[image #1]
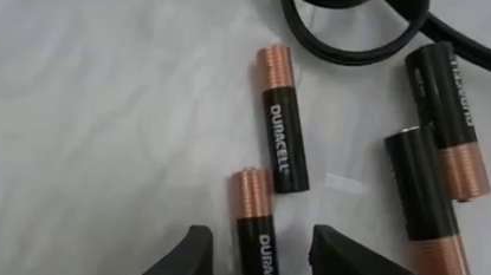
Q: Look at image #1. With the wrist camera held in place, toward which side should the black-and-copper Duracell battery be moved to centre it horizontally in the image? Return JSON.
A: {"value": "left"}
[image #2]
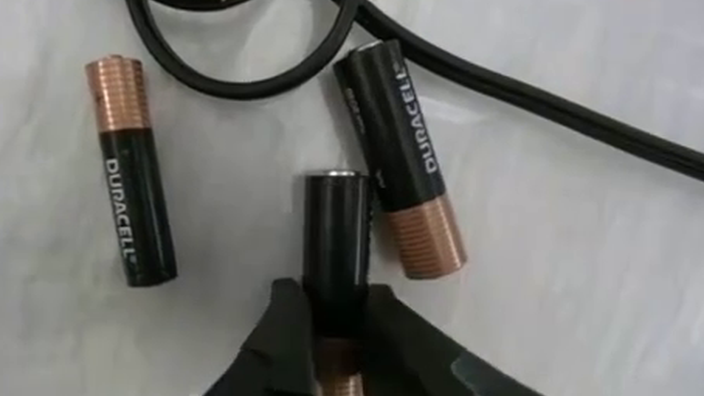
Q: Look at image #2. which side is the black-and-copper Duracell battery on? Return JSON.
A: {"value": "left"}
